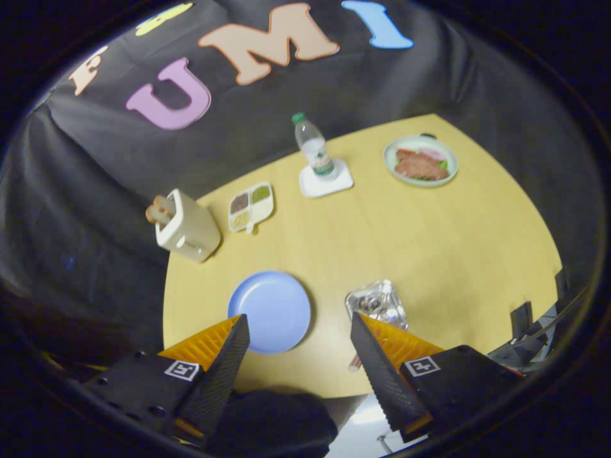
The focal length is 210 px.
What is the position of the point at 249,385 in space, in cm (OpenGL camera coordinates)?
(-12.4, -39.6, -32.2)

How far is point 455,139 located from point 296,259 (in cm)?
63.4

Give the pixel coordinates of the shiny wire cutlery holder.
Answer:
[377, 304]

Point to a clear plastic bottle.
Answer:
(313, 146)

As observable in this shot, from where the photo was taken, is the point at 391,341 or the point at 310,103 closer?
the point at 391,341

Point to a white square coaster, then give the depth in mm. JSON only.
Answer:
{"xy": [326, 187], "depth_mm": 543}

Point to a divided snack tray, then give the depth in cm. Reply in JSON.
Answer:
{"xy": [251, 207], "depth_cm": 60.5}

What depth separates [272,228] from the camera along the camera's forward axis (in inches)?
21.63

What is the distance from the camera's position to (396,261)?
377 mm

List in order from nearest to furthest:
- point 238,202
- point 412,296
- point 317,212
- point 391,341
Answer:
1. point 391,341
2. point 412,296
3. point 317,212
4. point 238,202

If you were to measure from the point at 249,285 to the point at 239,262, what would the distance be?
10.0cm

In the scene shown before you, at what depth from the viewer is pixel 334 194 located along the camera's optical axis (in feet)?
1.738

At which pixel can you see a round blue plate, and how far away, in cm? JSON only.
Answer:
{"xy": [270, 310], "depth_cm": 41.3}

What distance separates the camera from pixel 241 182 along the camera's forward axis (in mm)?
739

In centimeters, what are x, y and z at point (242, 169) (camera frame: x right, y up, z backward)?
(-25.9, 28.3, -80.2)

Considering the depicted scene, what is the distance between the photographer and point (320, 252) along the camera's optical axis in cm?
45.6

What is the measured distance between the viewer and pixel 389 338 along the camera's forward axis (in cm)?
9.8

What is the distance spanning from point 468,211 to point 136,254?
4.387 feet

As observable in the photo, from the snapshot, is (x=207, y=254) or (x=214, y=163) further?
(x=214, y=163)

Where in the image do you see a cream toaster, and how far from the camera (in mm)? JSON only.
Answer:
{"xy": [186, 226], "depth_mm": 494}

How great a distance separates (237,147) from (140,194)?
0.600 m

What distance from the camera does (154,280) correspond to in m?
0.846

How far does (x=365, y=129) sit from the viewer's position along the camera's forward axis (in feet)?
2.092
